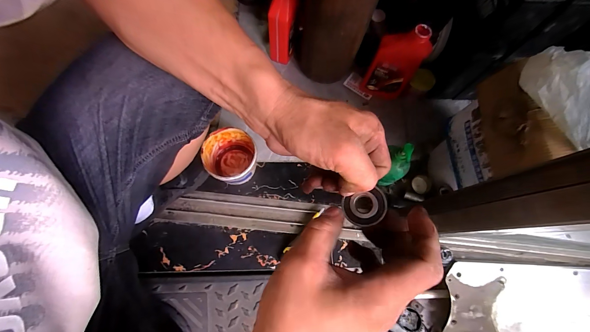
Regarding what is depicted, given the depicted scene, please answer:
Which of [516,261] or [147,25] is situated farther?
[516,261]

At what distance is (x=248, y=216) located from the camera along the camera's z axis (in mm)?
641

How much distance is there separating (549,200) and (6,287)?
18.44 inches

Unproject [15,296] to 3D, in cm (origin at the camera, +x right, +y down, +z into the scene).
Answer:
(-22.9, 10.7, 21.7)

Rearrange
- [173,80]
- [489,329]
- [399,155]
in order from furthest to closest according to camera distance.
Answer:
1. [489,329]
2. [399,155]
3. [173,80]

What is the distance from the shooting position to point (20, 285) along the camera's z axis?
0.224 metres

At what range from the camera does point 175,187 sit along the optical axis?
592 millimetres

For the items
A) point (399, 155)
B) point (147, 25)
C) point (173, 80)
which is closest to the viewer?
point (147, 25)

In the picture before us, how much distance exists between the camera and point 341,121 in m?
0.206

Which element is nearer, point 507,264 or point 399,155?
point 399,155

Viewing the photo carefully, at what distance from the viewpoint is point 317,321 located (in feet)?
0.572

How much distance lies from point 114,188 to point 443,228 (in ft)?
1.464

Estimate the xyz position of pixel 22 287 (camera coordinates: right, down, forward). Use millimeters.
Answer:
(-233, 104, 226)

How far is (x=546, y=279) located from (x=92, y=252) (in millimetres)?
922

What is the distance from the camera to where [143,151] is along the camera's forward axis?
331 mm

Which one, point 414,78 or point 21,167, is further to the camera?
point 414,78

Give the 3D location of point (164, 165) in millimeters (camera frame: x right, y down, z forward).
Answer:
(-183, -1, 371)

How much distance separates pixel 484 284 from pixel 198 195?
722mm

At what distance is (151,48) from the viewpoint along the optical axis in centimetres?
23.3

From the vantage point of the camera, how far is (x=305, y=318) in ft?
0.575

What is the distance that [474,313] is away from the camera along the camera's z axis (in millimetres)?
630

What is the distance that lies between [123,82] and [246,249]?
45.2 cm

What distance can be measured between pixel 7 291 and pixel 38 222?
0.202ft
